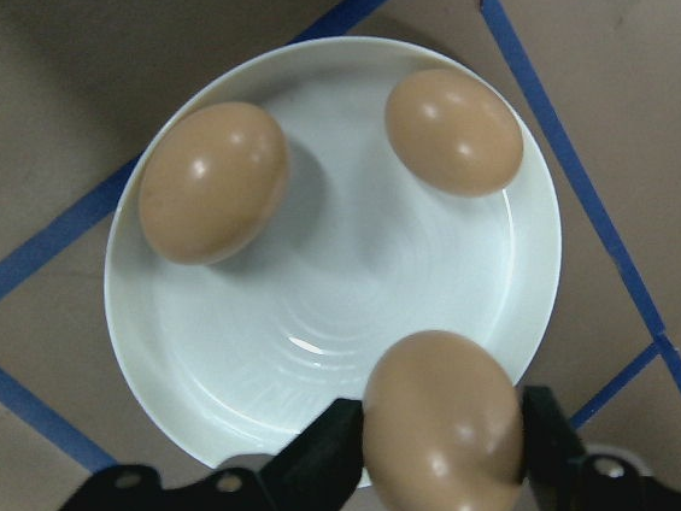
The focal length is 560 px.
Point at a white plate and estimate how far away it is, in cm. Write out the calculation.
Location: (234, 346)
Edge pixels: (105, 301), (549, 171)
Apparent span = sqrt((549 - 105)^2 + (301 - 171)^2) = 463 px
Physical span: about 18.4 cm
Depth = focal length * physical span / apparent span = 560 * 18.4 / 463 = 22.3 cm
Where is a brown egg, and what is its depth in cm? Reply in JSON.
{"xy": [444, 423], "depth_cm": 12.9}
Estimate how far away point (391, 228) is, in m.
0.235
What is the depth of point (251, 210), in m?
0.188
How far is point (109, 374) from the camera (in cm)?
21.6
